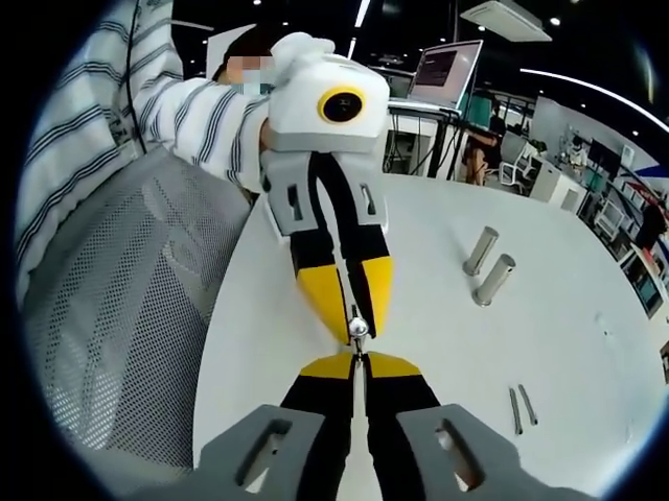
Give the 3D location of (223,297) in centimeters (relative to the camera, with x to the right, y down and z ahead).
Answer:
(-12.9, 4.4, 20.1)

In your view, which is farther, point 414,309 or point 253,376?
point 414,309

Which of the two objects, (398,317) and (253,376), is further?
(398,317)

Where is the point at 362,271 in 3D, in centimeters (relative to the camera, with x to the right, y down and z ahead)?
(0.8, 1.0, 12.9)

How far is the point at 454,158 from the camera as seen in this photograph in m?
1.566

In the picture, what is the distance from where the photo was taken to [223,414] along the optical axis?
11.8 centimetres

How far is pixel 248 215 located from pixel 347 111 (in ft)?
0.894

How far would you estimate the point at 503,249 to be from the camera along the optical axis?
0.302m

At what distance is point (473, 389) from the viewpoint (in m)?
0.146

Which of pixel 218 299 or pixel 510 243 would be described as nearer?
pixel 218 299

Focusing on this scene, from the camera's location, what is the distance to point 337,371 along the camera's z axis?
8.9 centimetres

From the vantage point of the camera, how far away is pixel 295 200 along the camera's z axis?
0.125m

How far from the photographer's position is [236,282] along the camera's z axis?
0.218 m

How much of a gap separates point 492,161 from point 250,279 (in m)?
2.243

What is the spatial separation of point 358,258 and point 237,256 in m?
0.183

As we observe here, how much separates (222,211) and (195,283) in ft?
0.378

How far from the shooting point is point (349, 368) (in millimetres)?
92

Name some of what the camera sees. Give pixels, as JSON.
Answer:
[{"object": "thin cotter pin", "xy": [358, 352]}, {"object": "mesh chair", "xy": [127, 314]}]
